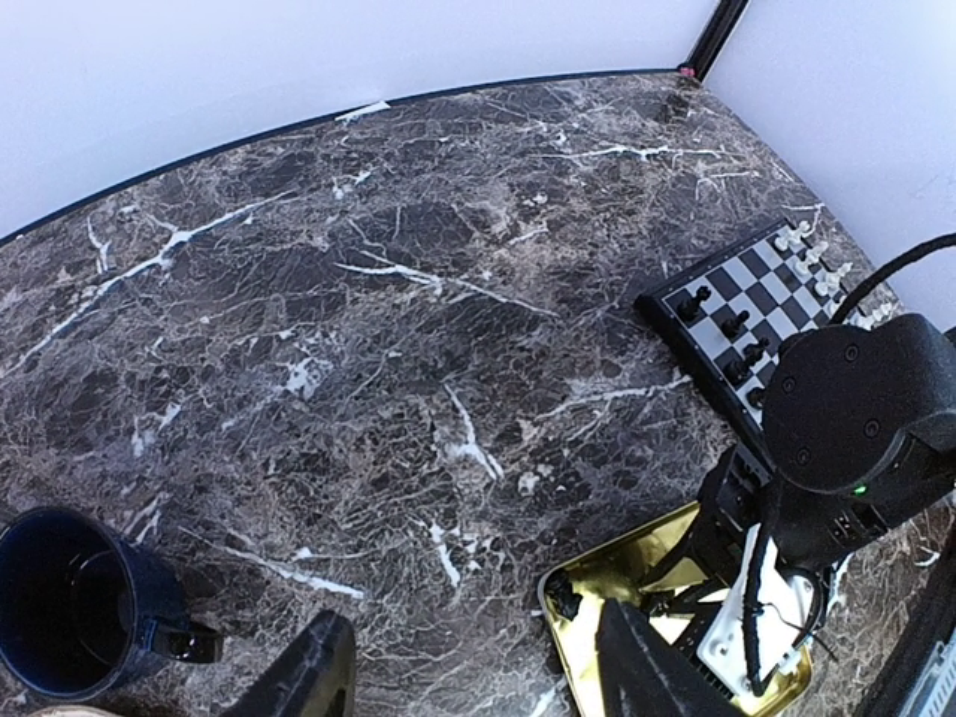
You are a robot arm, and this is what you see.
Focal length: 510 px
In gripper coordinates, the vertical delta from the gripper's pointing axis to the dark mug @ (94,616) is 0.137 m down.
Relative to the camera, the gold tray @ (608,571) sits at a depth of 0.296 m.
Moving straight along its axis, the tool tip reaches the level of the dark mug @ (94,616) after 0.075 m.
Taken left-right from the claw, the dark mug @ (94,616) is located 0.217 m to the left.
The side of the gripper that the gold tray @ (608,571) is on is the right.
